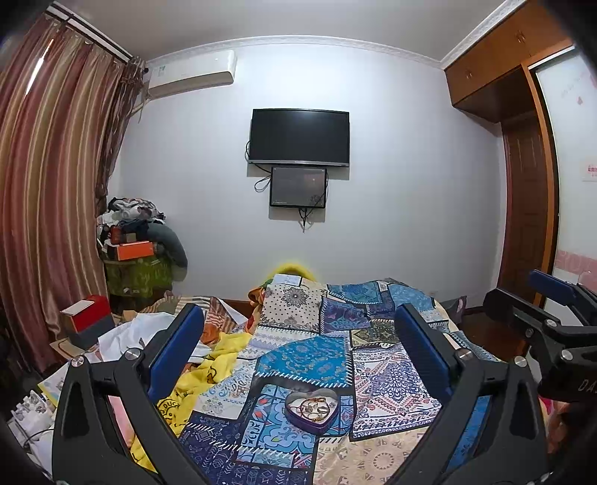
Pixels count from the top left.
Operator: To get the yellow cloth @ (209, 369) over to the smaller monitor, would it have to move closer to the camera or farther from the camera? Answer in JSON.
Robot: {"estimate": "farther"}
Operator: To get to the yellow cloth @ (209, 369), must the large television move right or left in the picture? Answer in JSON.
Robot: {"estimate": "left"}
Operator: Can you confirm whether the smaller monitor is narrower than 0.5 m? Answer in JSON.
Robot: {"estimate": true}
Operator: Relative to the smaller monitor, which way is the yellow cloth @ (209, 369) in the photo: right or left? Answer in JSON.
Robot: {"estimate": "left"}
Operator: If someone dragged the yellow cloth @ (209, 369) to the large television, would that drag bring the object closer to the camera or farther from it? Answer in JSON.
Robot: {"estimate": "farther"}
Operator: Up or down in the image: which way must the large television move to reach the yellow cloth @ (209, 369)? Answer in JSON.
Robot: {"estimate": "down"}
